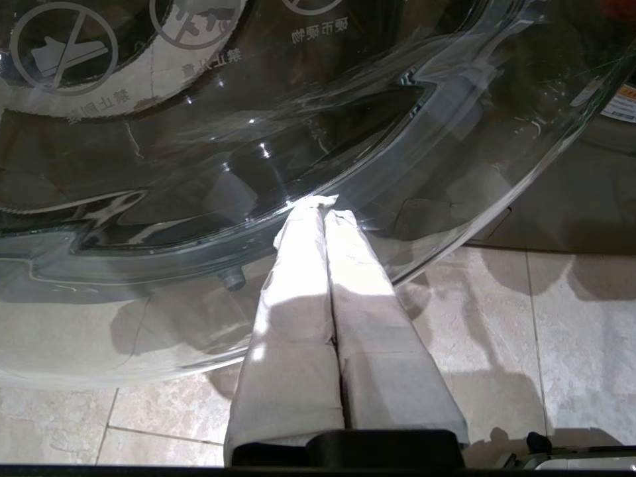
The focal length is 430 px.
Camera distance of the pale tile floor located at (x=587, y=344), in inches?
29.2
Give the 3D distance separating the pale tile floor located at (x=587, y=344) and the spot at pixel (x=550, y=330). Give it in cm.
5.8
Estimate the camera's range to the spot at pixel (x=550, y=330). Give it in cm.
74.9
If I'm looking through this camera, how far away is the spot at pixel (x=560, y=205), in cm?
67.0
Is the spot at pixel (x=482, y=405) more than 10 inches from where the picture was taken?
Yes.
